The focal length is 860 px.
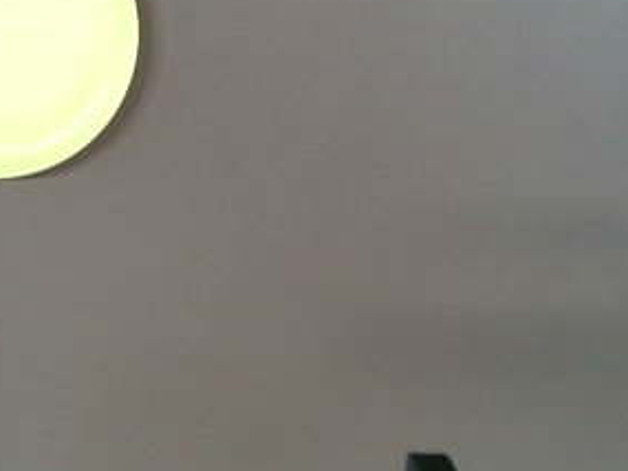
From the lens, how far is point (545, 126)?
22.21 inches

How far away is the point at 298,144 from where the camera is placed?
54.9 centimetres

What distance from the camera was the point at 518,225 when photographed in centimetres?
57.9

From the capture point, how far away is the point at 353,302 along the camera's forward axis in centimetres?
58.0

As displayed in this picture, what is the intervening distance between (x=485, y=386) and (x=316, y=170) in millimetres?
190

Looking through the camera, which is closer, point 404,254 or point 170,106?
point 170,106

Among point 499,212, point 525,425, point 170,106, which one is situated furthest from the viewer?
point 525,425

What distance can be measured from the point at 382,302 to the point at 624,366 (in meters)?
0.173

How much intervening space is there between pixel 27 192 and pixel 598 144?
37.1 cm

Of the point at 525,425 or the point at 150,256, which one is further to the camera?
the point at 525,425

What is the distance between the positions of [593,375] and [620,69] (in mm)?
207

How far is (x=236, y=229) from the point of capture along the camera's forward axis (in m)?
0.559

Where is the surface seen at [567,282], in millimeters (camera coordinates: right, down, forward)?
(166, 30, 592)

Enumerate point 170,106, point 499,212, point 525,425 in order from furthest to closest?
point 525,425, point 499,212, point 170,106

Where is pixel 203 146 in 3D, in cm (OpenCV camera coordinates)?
(-7.2, -5.8, 54.3)

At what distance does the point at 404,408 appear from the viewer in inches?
23.73

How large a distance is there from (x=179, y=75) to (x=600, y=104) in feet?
0.888

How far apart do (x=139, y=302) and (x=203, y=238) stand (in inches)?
2.41

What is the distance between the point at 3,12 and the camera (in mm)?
502

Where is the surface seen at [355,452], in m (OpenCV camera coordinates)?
(0.027, 0.148, 0.608)

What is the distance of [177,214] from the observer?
55.2 centimetres

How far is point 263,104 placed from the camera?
0.540 metres
